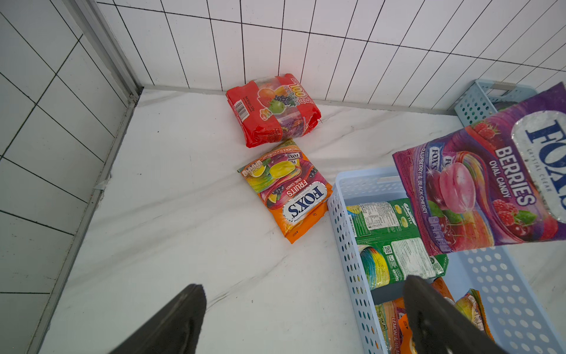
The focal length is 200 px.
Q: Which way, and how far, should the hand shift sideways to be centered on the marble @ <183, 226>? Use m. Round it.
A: 0.18 m left
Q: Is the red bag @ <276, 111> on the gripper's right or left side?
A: left
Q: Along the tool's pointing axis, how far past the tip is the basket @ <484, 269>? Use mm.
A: about 167 mm
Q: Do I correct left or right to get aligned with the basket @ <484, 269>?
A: right
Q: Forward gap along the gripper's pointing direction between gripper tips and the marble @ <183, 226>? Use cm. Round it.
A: about 19 cm
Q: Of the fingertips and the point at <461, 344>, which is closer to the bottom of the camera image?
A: the point at <461, 344>
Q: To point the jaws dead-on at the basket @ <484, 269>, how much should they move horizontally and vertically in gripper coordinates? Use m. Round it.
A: 0.32 m right; 0.19 m down
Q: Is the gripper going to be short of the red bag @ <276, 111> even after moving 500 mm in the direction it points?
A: no
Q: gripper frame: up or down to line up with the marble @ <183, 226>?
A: down
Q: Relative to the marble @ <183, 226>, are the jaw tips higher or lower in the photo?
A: lower
